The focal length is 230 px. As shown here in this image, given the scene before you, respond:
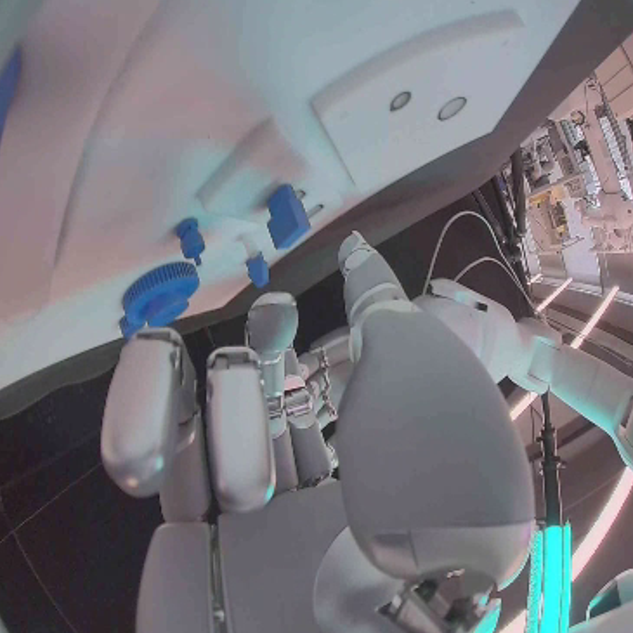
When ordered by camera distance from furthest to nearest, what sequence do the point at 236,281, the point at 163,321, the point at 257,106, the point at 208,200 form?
the point at 236,281 > the point at 163,321 > the point at 208,200 > the point at 257,106

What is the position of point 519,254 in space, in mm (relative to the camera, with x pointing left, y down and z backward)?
(-556, -156, -492)

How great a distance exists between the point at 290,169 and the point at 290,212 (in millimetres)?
20

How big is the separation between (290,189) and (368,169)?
7.1 centimetres

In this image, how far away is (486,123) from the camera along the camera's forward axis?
0.506ft

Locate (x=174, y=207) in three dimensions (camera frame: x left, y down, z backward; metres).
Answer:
(0.073, -0.046, -0.104)

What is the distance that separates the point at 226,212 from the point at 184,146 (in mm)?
46

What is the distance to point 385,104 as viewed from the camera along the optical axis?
9.8cm

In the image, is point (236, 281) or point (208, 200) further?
point (236, 281)

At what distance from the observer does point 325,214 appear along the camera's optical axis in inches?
8.39

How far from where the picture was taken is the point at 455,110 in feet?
0.383

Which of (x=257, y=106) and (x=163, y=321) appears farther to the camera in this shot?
(x=163, y=321)

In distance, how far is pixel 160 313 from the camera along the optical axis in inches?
6.05

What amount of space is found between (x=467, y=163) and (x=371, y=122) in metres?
0.247

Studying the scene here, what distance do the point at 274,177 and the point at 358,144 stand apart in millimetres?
51

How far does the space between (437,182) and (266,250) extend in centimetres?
25.4

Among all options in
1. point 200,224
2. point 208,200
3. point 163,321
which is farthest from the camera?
point 163,321

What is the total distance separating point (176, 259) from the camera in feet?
0.484

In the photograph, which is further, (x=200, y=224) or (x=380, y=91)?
(x=200, y=224)

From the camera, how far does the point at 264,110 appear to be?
8.3 centimetres

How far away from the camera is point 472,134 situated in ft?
0.551

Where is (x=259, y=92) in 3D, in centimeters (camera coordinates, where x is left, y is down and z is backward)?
(2.3, -6.8, -7.4)

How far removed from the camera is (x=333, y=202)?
0.638 ft
